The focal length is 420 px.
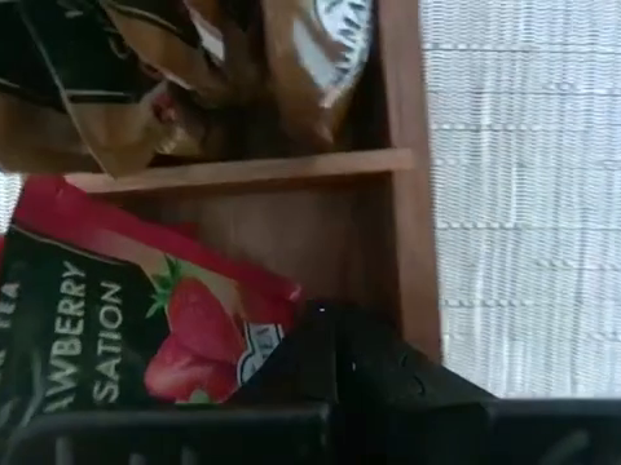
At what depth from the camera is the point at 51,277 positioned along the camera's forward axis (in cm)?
8.2

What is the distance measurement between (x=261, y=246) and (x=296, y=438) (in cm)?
7.7

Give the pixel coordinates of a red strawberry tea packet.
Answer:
(115,337)

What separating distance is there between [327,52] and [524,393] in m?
0.121

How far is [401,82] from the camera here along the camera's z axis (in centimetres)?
8.5

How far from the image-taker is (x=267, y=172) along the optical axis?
0.272 feet

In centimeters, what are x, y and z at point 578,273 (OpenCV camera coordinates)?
(8.3, 1.3, 13.4)

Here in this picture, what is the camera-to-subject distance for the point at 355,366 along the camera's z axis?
7.7 centimetres

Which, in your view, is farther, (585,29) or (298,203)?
(585,29)

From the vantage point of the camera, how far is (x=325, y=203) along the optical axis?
111 millimetres

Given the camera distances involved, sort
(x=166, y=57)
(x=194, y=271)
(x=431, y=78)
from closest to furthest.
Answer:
1. (x=166, y=57)
2. (x=194, y=271)
3. (x=431, y=78)

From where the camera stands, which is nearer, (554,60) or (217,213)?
(217,213)

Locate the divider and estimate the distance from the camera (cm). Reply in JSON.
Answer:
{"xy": [245, 171], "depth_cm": 8.3}

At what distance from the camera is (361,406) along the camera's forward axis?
75mm

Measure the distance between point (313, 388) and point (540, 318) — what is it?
3.98 inches

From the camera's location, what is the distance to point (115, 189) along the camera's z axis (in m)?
0.084

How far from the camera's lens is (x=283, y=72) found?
7.3cm

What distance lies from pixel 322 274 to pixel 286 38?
0.200ft

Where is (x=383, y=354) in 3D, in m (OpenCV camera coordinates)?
(0.012, 0.021, 0.073)
